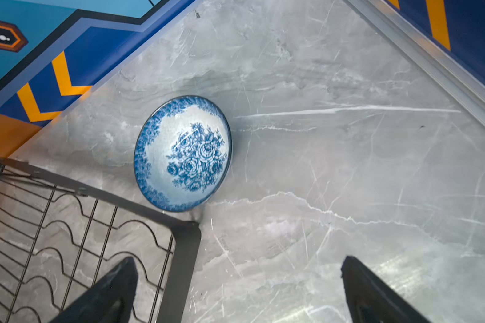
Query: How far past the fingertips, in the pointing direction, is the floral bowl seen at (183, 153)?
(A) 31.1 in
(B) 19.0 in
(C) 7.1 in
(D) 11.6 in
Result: (C)
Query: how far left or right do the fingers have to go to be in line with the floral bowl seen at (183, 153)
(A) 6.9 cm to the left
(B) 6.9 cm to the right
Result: (A)
